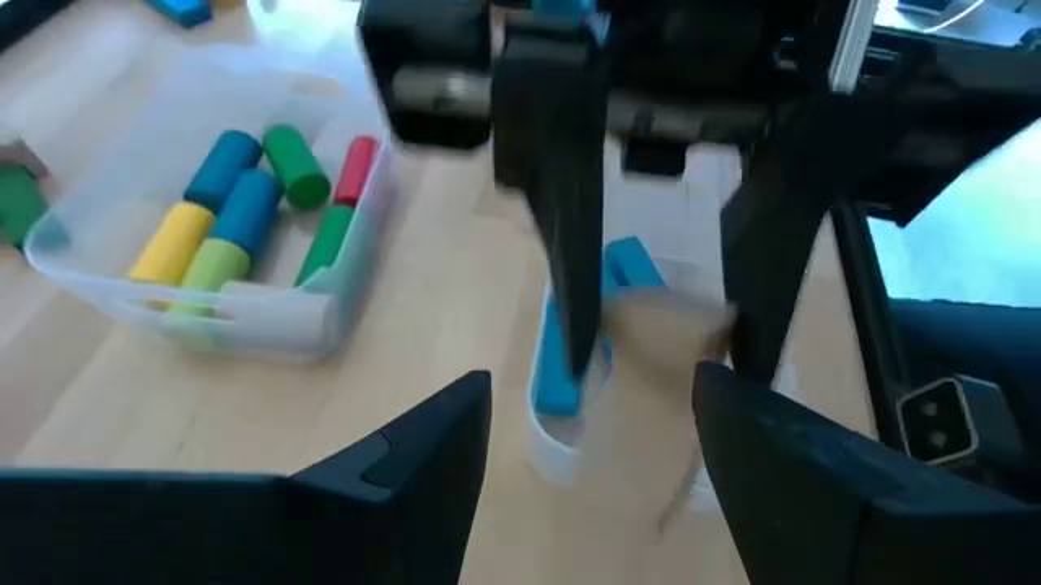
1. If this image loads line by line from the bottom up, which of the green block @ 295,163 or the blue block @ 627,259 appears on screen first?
The blue block.
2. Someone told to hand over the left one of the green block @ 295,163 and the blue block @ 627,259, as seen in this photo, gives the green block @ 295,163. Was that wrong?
No.
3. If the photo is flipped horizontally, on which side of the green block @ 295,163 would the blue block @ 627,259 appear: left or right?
Left.
